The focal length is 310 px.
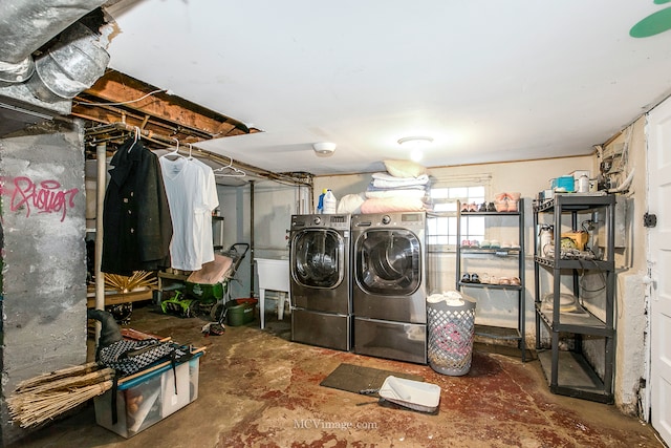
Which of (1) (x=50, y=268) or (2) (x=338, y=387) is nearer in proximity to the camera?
(1) (x=50, y=268)

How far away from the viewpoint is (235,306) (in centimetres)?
446

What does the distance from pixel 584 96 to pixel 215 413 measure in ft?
11.0

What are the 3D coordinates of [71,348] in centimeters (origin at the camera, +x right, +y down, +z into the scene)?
(-184, 87, 217)

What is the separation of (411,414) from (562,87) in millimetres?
2412

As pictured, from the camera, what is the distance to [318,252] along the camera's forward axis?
379 centimetres

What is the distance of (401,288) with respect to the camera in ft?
10.7

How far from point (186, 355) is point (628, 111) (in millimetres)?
3664

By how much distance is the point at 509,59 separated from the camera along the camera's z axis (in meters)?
1.53

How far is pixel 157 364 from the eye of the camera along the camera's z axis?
7.19 feet

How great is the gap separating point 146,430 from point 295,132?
8.22 feet

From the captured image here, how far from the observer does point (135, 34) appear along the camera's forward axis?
135 centimetres

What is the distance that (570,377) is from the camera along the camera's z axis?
2789 millimetres

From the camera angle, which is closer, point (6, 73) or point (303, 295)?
point (6, 73)

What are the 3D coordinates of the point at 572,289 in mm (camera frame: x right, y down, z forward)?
(2610, 714, 3424)

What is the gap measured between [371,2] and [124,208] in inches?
77.0

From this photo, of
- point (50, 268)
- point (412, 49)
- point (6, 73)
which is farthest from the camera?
point (50, 268)

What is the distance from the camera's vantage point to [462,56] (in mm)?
1503

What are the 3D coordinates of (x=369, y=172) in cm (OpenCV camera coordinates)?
(50, -75, 454)

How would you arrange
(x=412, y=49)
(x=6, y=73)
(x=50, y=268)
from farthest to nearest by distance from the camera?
(x=50, y=268)
(x=412, y=49)
(x=6, y=73)

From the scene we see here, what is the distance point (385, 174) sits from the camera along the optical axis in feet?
12.1

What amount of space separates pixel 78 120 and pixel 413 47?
7.53 feet

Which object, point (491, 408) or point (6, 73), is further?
point (491, 408)
